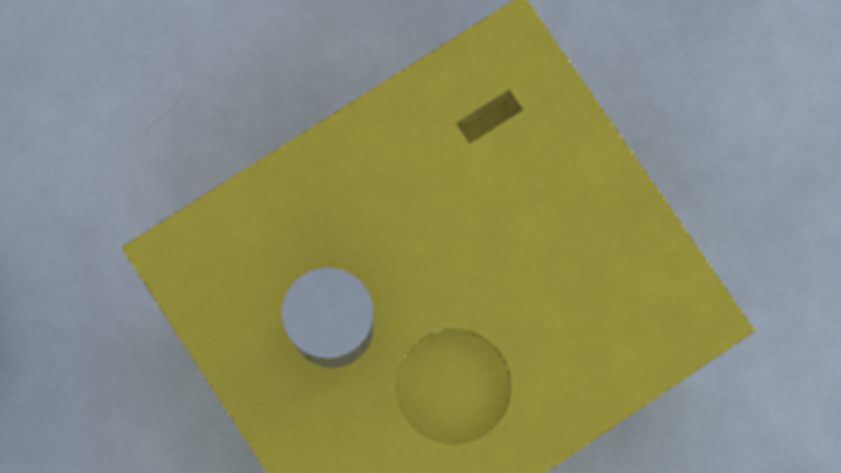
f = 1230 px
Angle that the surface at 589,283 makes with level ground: 0°
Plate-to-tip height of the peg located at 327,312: 1 inch
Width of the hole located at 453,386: 1 inch
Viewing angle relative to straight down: 11°
